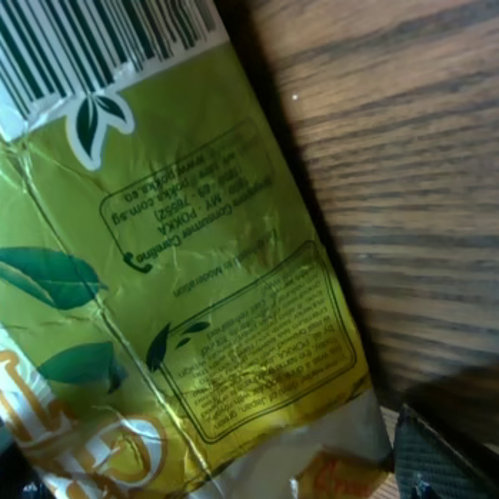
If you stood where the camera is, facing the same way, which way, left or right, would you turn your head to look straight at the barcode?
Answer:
left
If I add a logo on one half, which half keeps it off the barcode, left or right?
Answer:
right
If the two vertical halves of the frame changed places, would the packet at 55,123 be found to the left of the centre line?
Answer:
no
